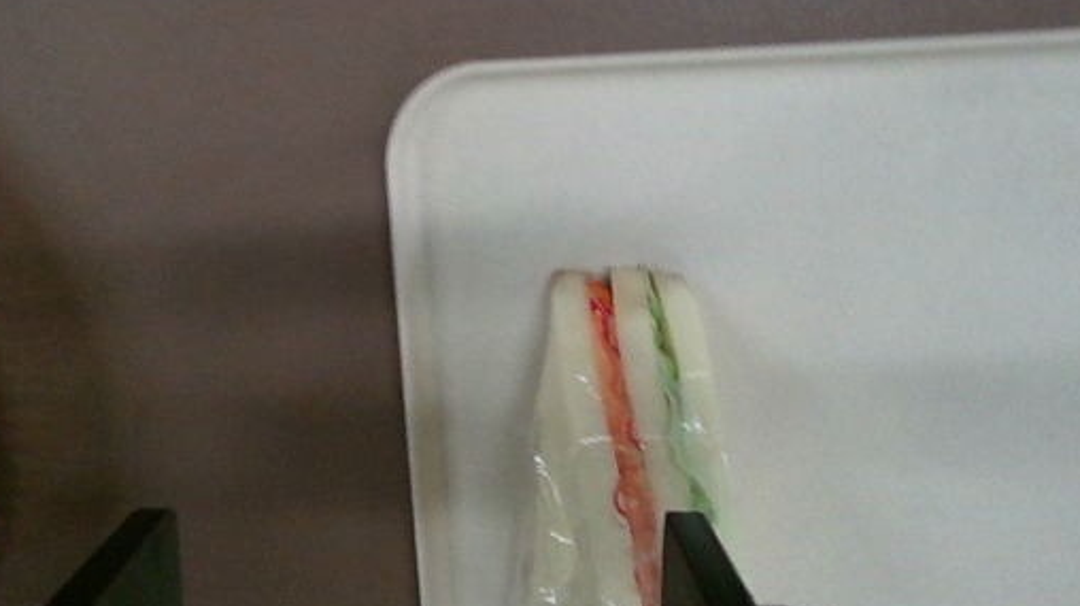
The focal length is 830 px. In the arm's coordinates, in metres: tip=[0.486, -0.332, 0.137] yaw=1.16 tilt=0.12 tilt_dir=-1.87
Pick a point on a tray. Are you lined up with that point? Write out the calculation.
Tray: pixel (910, 226)
Spot straight below the gripper: (497, 336)
Offset right in the picture ~ 0.139 m
Offset up in the picture ~ 0.041 m
Picture right, in the arm's axes = (cos(yaw), sin(yaw)) = (cos(1.16), sin(1.16)) = (0.399, 0.917)
Picture up, in the arm's axes = (-sin(yaw), cos(yaw)) = (-0.917, 0.399)
Move = offset right * picture right + offset up * picture up = 0.139 * (0.399, 0.917) + 0.041 * (-0.917, 0.399) = (0.018, 0.144) m
New position = tip + move = (0.486, -0.332) + (0.018, 0.144) = (0.504, -0.188) m
Distance to move = sqrt(0.018**2 + 0.144**2) = 0.145 m
Lined up (within 0.02 m)? 0.145 >= 0.02, so no
